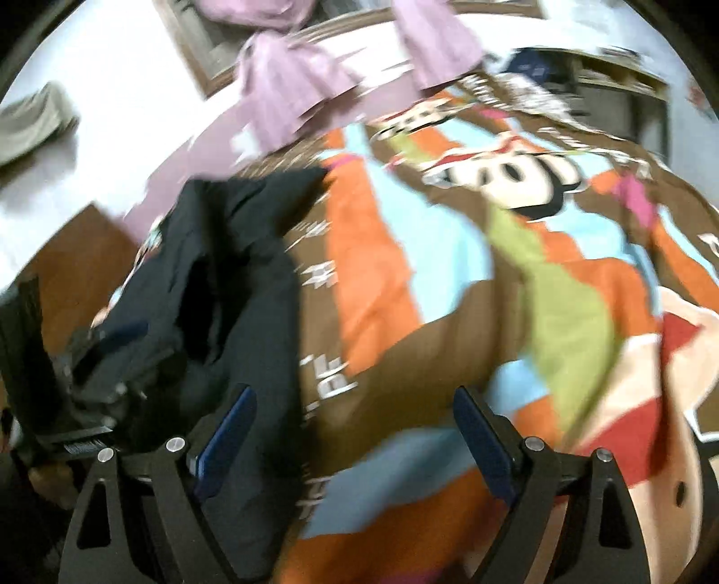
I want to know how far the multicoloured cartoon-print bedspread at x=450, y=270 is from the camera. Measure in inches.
roughly 7.5 inches
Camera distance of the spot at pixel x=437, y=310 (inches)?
roughly 6.9 inches
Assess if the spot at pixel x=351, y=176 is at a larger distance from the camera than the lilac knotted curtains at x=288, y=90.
no
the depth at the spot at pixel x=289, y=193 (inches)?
roughly 13.6 inches
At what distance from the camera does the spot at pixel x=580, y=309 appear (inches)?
roughly 6.0 inches
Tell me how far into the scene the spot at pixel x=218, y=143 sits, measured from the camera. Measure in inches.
roughly 38.7 inches
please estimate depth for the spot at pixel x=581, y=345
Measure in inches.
roughly 5.5 inches
